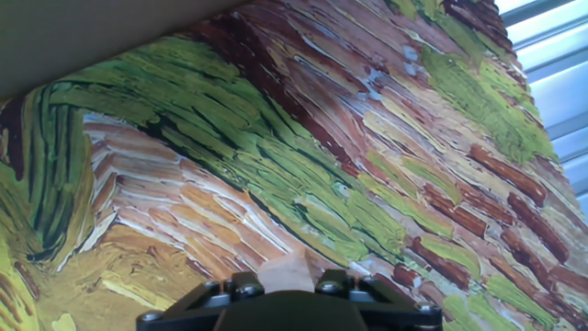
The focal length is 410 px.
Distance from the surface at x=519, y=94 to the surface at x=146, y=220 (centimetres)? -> Straight line: 25.7 centimetres.
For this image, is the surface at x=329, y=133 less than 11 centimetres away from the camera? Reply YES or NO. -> NO.
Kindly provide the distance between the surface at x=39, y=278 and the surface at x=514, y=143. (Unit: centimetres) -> Approximately 32.4 centimetres.
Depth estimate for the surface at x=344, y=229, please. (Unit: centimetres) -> It's roughly 27.1 centimetres from the lens.
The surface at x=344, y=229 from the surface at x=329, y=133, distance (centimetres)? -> Estimated: 6.4 centimetres.
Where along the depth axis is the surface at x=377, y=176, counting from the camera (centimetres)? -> 27.2 centimetres, roughly.
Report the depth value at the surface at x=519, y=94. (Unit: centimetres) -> It's 27.1 centimetres away.
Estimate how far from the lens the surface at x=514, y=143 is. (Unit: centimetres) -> It's roughly 27.1 centimetres from the lens.
